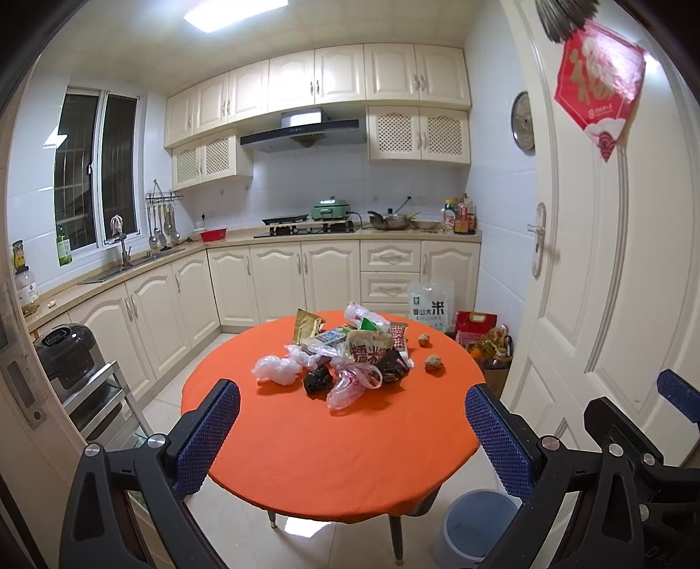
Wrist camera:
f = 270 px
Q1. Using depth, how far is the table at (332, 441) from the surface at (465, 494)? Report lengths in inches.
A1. 24.0 inches

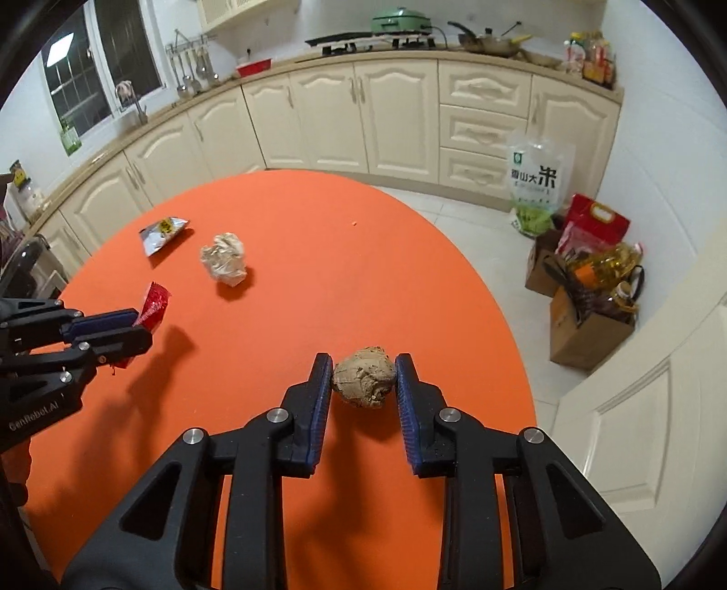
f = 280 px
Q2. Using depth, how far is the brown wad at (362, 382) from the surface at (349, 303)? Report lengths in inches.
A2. 2.4 inches

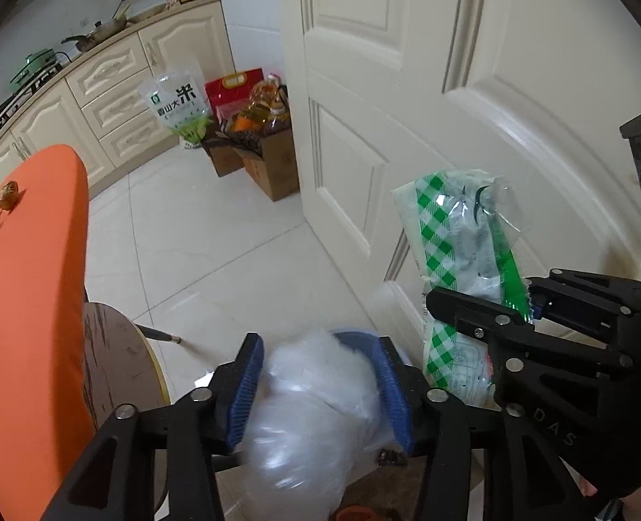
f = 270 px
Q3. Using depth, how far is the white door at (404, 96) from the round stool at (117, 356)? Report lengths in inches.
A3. 20.6 inches

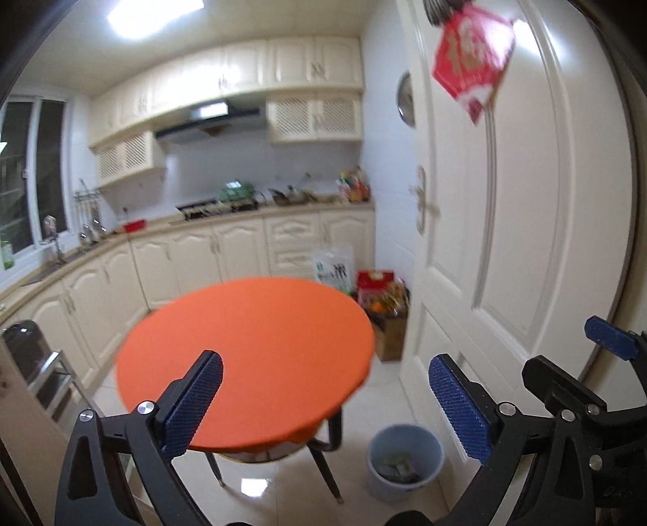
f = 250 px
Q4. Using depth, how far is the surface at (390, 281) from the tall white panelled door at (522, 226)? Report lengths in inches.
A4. 48.0 inches

